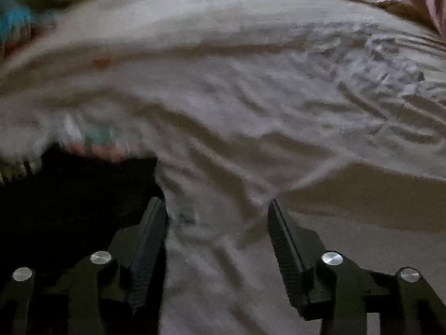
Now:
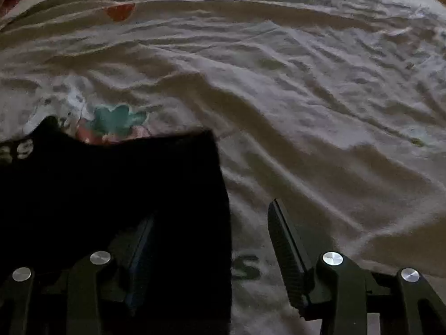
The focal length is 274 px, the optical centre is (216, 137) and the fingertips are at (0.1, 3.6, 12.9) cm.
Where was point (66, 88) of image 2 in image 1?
[63, 121]
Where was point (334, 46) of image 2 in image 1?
[267, 68]
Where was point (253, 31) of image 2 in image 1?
[204, 66]
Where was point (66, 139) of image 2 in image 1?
[67, 156]
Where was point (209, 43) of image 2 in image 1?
[169, 79]
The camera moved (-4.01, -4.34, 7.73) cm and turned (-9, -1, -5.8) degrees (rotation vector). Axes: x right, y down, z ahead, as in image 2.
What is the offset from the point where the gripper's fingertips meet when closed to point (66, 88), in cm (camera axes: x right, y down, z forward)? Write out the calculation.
Same point in image 1: (63, 121)
Lens distortion: too large to triangulate
Depth: about 25.9 cm
Right of the camera: about -16.0 cm
Down from the camera: about -5.3 cm
Offset = (right, down, depth) - fingertips = (-16.0, -5.3, 25.9) - (0.1, 3.6, 12.9) = (-16.1, -8.9, 13.0) cm
Is that point where the fingertips would close? no
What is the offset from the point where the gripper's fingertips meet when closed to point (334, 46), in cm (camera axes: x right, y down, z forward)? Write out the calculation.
Same point in image 1: (267, 68)
Lens distortion: too large to triangulate
Depth: about 26.8 cm
Right of the camera: about 13.0 cm
Down from the camera: about -10.0 cm
Offset = (right, down, depth) - fingertips = (13.0, -10.0, 26.8) - (0.1, 3.6, 12.9) = (12.9, -13.6, 13.9) cm
Is that point where the fingertips would close? no
